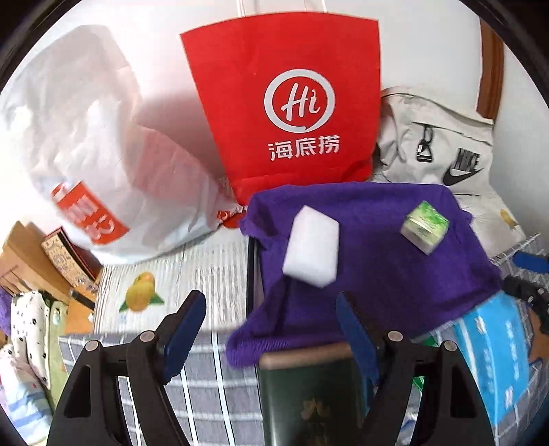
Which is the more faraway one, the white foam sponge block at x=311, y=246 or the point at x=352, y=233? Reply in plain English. Measured from the camera, the farther of the white foam sponge block at x=311, y=246 and the point at x=352, y=233 is the point at x=352, y=233.
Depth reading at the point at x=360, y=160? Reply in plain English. The estimated depth of the point at x=360, y=160 from the camera is 11.0 in.
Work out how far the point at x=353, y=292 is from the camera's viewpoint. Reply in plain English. The distance from the camera to the point at x=353, y=292 is 8.7 in.
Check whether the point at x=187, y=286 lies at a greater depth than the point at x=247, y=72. yes
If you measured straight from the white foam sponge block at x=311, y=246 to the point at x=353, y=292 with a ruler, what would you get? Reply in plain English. Straight-line distance, the white foam sponge block at x=311, y=246 to the point at x=353, y=292: 2.9 in.
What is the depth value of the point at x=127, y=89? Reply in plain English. The point at x=127, y=89 is at a depth of 5.2 in.
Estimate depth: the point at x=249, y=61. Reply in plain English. The distance between the camera and the point at x=249, y=61 comes out to 6.5 in.
